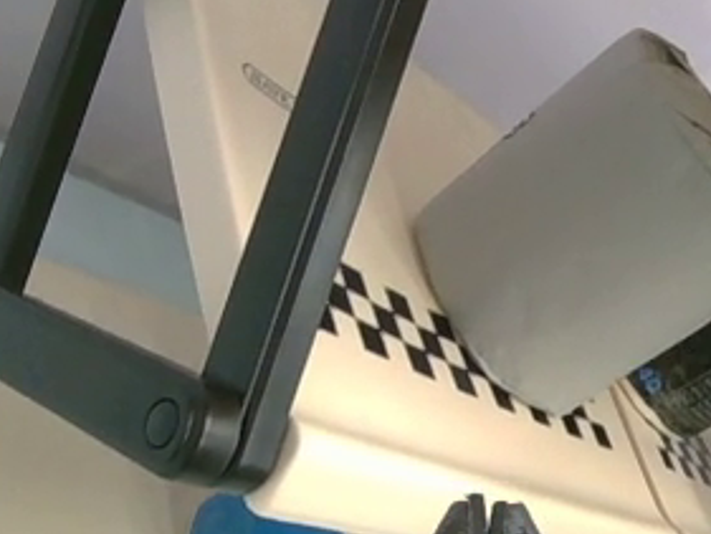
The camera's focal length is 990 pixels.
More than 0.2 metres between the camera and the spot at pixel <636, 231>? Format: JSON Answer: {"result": true}
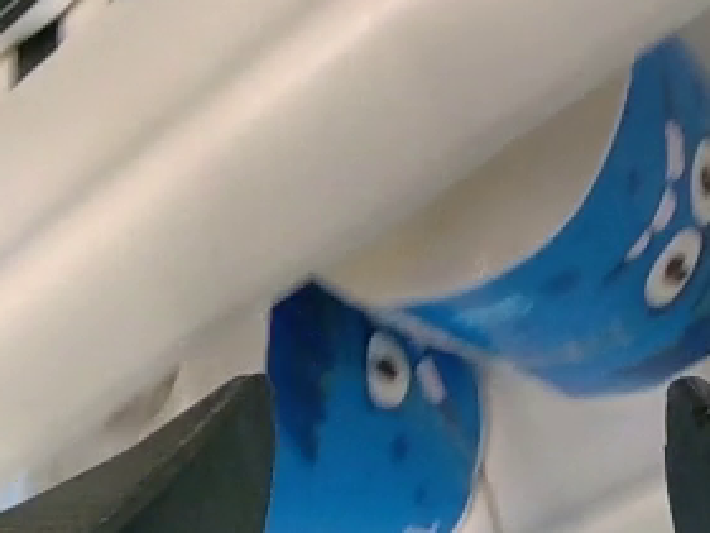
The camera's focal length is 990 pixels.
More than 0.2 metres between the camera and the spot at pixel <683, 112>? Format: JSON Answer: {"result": true}
